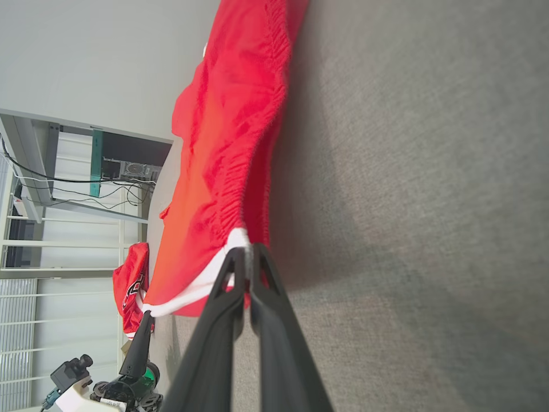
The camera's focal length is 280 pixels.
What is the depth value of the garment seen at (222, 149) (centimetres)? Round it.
About 17 centimetres.
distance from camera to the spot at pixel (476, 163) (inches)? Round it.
About 4 inches.
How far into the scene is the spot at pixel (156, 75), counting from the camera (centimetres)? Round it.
About 63 centimetres.
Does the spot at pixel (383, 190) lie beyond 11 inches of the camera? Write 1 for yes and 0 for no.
0
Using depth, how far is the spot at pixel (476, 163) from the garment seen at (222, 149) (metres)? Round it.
About 0.12 metres.
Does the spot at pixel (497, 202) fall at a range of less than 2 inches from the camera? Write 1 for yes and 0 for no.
0
